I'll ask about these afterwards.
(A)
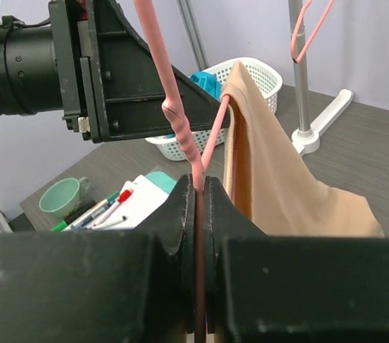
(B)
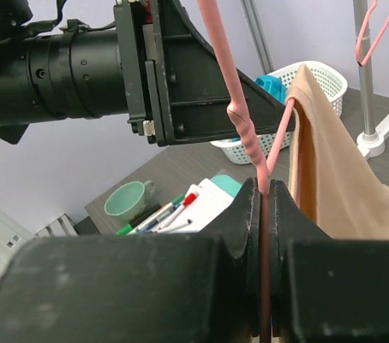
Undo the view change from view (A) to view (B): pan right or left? Right.
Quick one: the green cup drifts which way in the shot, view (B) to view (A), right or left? Left.
